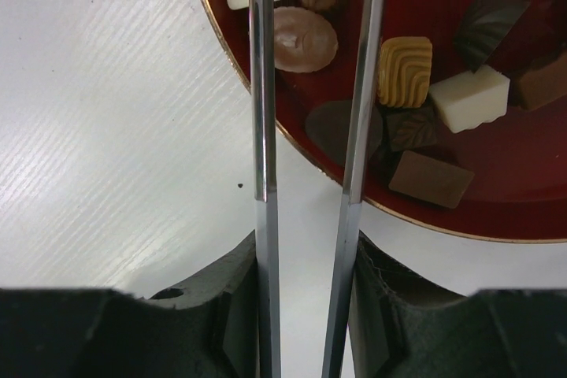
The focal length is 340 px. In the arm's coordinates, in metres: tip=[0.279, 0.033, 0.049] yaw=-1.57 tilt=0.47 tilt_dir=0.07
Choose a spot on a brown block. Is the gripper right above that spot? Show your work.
Brown block: pixel (428, 179)
Spot straight below the gripper: (310, 188)
Gap right in the image ≈ 0.057 m
Gap up in the image ≈ 0.015 m
Image right, in the arm's axes = (cos(yaw), sin(yaw)) = (cos(-1.57), sin(-1.57)) = (0.001, -1.000)
Image up, in the arm's axes = (-sin(yaw), cos(yaw)) = (1.000, 0.001)
Move = gap right * image right + gap up * image up = 0.057 * (0.001, -1.000) + 0.015 * (1.000, 0.001) = (0.015, -0.057) m
Goal = tip + move = (0.279, 0.033) + (0.015, -0.057) = (0.294, -0.024) m
Distance to move = sqrt(0.015^2 + (-0.057)^2) = 0.059 m
Lined up (within 0.02 m)? 0.059 >= 0.02, so no
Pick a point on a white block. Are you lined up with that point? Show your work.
White block: pixel (470, 96)
Spot straight below the gripper: (310, 188)
Gap right in the image ≈ 0.066 m
Gap up in the image ≈ 0.055 m
Image right, in the arm's axes = (cos(yaw), sin(yaw)) = (cos(-1.57), sin(-1.57)) = (0.001, -1.000)
Image up, in the arm's axes = (-sin(yaw), cos(yaw)) = (1.000, 0.001)
Move = gap right * image right + gap up * image up = 0.066 * (0.001, -1.000) + 0.055 * (1.000, 0.001) = (0.055, -0.066) m
Goal = tip + move = (0.279, 0.033) + (0.055, -0.066) = (0.334, -0.033) m
Distance to move = sqrt(0.055^2 + (-0.066)^2) = 0.086 m
Lined up (within 0.02 m)? 0.086 >= 0.02, so no
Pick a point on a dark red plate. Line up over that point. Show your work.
Dark red plate: pixel (556, 157)
Spot straight below the gripper: (310, 188)
Gap right in the image ≈ 0.124 m
Gap up in the image ≈ 0.022 m
Image right, in the arm's axes = (cos(yaw), sin(yaw)) = (cos(-1.57), sin(-1.57)) = (0.001, -1.000)
Image up, in the arm's axes = (-sin(yaw), cos(yaw)) = (1.000, 0.001)
Move = gap right * image right + gap up * image up = 0.124 * (0.001, -1.000) + 0.022 * (1.000, 0.001) = (0.022, -0.124) m
Goal = tip + move = (0.279, 0.033) + (0.022, -0.124) = (0.301, -0.091) m
Distance to move = sqrt(0.022^2 + (-0.124)^2) = 0.126 m
Lined up before the move (within 0.02 m)? 0.126 >= 0.02, so no
